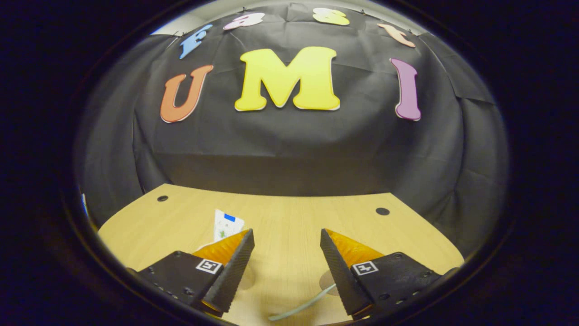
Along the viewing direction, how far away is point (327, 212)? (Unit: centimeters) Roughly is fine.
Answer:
44
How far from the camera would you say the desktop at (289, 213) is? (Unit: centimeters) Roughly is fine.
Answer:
44
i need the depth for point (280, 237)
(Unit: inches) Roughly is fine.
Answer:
13
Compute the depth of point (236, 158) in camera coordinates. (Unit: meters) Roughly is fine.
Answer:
0.50
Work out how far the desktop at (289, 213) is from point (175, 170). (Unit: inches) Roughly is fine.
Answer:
23
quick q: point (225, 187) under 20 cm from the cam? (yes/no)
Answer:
no
